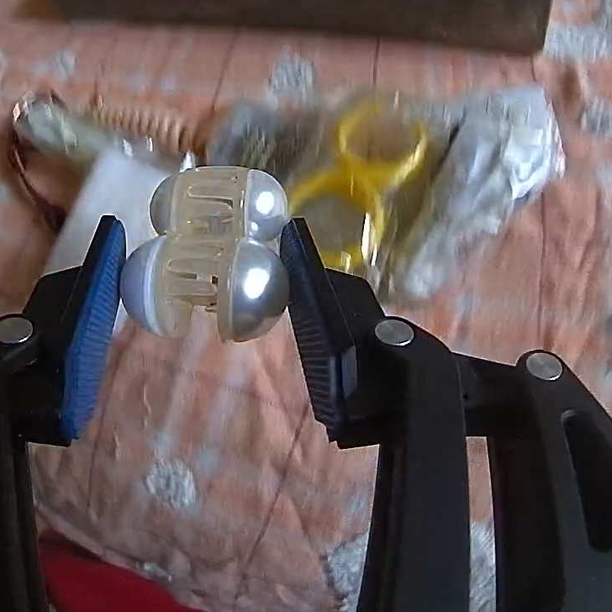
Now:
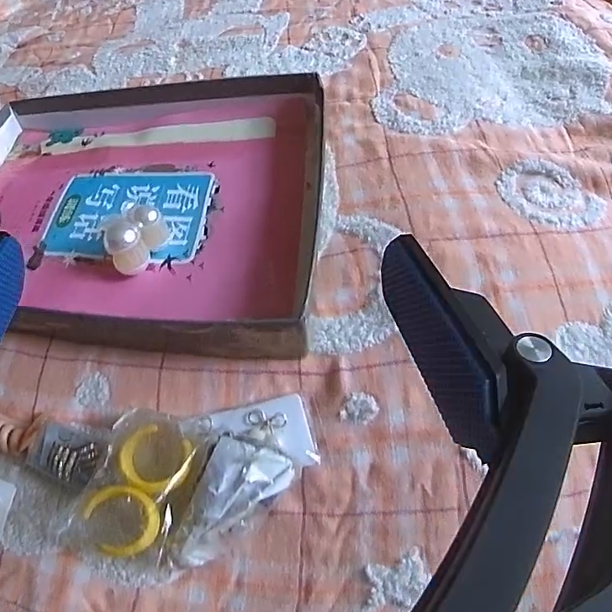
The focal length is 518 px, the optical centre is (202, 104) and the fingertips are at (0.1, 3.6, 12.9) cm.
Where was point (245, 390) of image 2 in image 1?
[474, 84]
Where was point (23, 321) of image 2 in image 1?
[206, 1]
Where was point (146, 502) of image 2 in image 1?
[372, 193]
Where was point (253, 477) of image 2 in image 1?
[509, 162]
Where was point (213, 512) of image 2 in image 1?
[460, 206]
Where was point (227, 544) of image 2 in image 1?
[461, 266]
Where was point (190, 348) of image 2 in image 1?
[412, 29]
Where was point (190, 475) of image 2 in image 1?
[425, 165]
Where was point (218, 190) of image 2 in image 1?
out of view
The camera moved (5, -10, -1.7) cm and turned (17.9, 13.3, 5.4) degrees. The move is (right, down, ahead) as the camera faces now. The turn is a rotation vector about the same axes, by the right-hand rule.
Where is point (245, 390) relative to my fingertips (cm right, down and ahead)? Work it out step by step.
Match in image 1: (474, 84)
Lens distortion: too large to triangulate
Estimated depth ~ 24.1 cm
Right of the camera ~ 2.2 cm
Down from the camera ~ 15.0 cm
From the fingertips = (right, down, depth) - fingertips = (2.2, 15.0, 24.1) - (0.1, 3.6, 12.9) = (2.1, 11.4, 11.2) cm
Would the fingertips close on that exact spot? no
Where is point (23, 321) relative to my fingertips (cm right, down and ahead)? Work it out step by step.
Match in image 1: (206, 1)
Lens distortion: too large to triangulate
Estimated depth ~ 28.5 cm
Right of the camera ~ -11.1 cm
Down from the camera ~ 13.4 cm
From the fingertips = (right, down, depth) - fingertips = (-11.1, 13.4, 28.5) - (0.1, 3.6, 12.9) = (-11.2, 9.8, 15.6) cm
Would the fingertips close on that exact spot? no
